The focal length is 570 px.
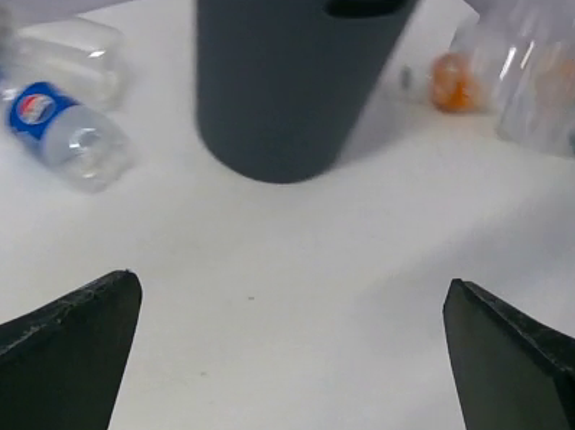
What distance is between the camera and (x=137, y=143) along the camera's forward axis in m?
0.54

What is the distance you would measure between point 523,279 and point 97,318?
500 millimetres

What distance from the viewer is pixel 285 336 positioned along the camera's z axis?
46.2 centimetres

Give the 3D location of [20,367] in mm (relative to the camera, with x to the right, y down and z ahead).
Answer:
(-43, 25, 93)

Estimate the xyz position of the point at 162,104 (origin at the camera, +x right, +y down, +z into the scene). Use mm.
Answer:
(-125, -111, 577)

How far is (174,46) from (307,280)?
308 mm

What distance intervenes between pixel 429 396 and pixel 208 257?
0.22 metres

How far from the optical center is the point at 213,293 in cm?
47.1

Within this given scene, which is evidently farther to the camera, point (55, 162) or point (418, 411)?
point (55, 162)

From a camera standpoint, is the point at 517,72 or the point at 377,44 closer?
the point at 377,44

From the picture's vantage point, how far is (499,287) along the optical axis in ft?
1.74

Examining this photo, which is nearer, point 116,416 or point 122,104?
point 116,416

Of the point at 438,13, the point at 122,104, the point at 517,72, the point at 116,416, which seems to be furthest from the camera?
the point at 438,13

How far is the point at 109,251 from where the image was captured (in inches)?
18.68

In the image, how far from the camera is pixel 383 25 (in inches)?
15.58

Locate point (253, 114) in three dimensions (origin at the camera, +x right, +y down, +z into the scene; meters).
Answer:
(-0.028, -0.083, 0.474)

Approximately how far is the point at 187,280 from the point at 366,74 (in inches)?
8.70

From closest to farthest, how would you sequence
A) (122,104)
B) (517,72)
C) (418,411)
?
1. (418,411)
2. (122,104)
3. (517,72)

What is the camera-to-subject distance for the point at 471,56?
2.049ft

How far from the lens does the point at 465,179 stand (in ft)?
1.97

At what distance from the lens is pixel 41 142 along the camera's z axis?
0.47m

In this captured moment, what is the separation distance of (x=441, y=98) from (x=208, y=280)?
1.142ft

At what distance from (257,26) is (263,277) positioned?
0.21 metres
